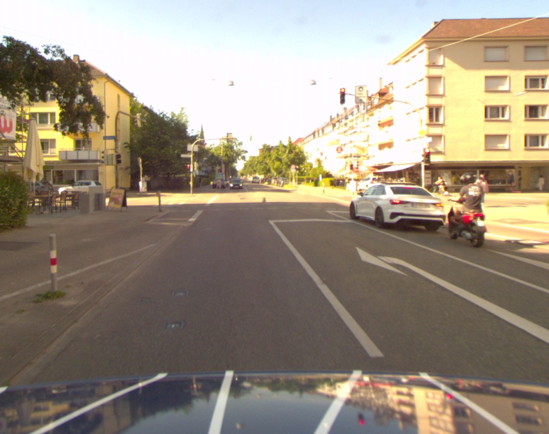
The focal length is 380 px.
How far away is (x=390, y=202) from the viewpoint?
11.6m

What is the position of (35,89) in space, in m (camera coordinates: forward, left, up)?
(9.94, 7.02, 3.69)

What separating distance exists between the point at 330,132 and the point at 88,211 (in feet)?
227

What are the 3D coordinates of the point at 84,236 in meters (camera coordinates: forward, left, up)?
(9.87, 5.27, -0.55)

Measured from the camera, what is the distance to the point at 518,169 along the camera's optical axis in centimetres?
3842

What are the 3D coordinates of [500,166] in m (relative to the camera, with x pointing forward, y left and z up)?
(38.18, -20.73, 4.92)

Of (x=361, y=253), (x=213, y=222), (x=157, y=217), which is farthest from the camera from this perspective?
(x=157, y=217)

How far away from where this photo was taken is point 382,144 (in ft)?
171

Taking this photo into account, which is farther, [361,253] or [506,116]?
[506,116]

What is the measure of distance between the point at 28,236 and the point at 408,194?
423 inches

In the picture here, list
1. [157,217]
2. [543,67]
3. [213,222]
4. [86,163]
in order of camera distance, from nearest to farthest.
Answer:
[213,222] → [157,217] → [86,163] → [543,67]

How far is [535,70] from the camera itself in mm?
37512

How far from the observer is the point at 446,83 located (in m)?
36.8

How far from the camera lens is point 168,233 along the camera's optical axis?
11329mm

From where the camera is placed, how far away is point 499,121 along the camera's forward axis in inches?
1484

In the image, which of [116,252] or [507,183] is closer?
[116,252]

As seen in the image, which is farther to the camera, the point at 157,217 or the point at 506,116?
the point at 506,116

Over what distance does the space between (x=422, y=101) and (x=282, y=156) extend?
22821 mm

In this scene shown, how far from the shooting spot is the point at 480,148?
37.8 metres

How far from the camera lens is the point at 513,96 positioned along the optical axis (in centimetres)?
3759

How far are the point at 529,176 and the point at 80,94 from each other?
42.4m

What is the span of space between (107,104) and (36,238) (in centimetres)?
3194

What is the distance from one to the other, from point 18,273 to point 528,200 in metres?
27.6
